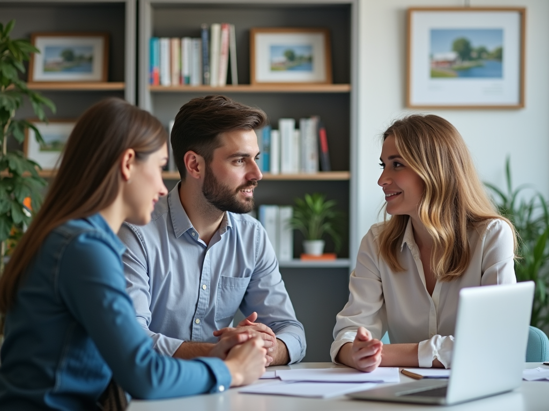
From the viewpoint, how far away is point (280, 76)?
3.29m

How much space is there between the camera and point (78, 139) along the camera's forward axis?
119 cm

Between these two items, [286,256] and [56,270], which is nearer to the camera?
[56,270]

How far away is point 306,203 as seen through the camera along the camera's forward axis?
327 cm

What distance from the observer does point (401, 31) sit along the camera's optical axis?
11.2 feet

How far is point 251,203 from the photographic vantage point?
199 cm

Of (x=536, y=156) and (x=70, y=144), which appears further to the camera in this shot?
(x=536, y=156)

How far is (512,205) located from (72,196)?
2624 millimetres

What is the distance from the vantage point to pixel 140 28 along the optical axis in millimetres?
3143

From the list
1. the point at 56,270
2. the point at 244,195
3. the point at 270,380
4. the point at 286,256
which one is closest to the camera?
the point at 56,270

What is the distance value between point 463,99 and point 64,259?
112 inches

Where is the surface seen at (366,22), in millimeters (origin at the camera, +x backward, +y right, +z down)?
(-3422, 542, -1076)

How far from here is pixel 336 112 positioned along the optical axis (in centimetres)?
340

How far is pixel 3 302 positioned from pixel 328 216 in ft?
7.65

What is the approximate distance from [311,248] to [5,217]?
155 centimetres

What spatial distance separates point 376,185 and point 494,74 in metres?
0.94

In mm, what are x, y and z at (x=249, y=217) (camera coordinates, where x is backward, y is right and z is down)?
(-2086, -89, 43)

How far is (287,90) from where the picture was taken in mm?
3184

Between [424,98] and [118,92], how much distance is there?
1774mm

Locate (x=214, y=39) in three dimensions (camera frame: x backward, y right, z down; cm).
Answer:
(-320, -33, -91)

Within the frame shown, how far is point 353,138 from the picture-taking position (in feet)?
10.2

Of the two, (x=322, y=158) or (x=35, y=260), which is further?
(x=322, y=158)

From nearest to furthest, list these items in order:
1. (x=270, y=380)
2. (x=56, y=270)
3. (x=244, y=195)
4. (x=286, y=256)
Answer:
(x=56, y=270) → (x=270, y=380) → (x=244, y=195) → (x=286, y=256)
